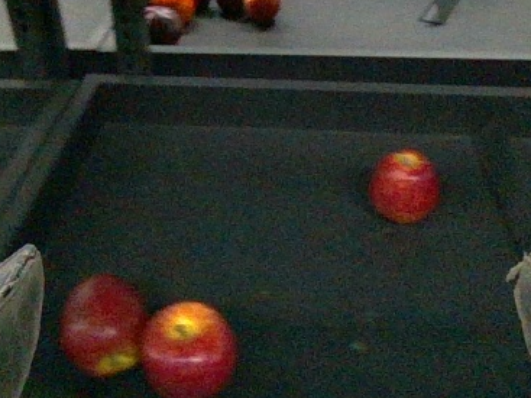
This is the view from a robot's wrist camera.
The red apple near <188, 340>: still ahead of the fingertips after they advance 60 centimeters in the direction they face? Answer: no
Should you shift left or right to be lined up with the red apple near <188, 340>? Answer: left
